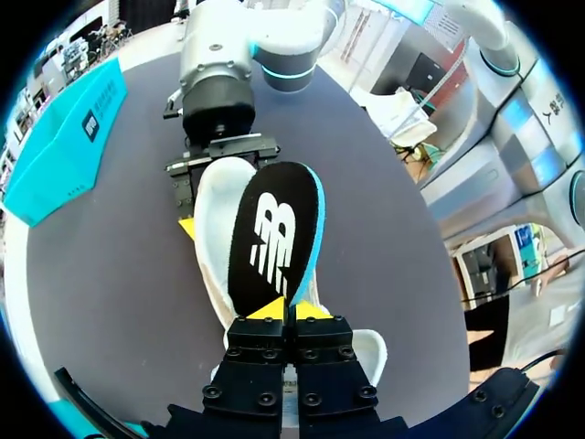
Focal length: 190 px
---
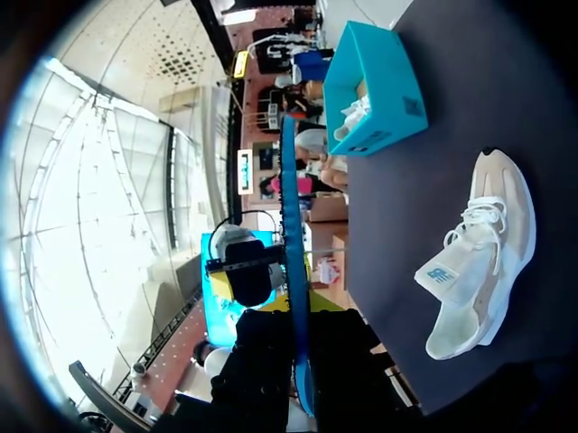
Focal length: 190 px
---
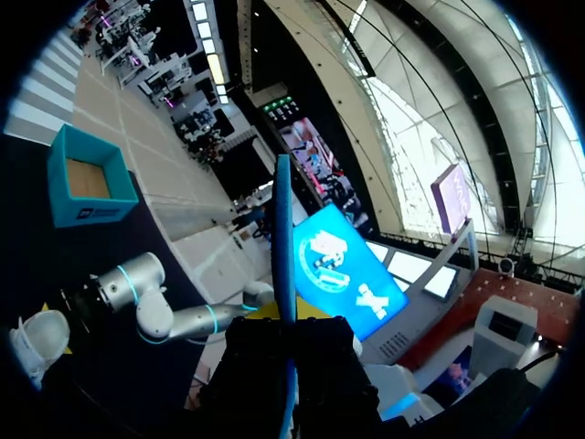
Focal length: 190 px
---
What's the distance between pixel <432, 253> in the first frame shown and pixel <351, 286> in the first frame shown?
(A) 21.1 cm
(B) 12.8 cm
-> (A)
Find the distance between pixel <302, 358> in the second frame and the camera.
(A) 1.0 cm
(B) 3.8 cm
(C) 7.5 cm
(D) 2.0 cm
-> (C)
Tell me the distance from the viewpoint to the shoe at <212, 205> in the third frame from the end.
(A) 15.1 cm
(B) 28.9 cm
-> (A)
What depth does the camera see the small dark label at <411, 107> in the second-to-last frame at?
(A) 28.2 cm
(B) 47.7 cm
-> (A)
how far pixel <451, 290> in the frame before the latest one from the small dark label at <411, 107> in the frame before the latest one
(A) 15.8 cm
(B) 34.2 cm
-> (B)
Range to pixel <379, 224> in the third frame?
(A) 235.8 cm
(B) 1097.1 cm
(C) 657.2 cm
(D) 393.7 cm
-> (C)
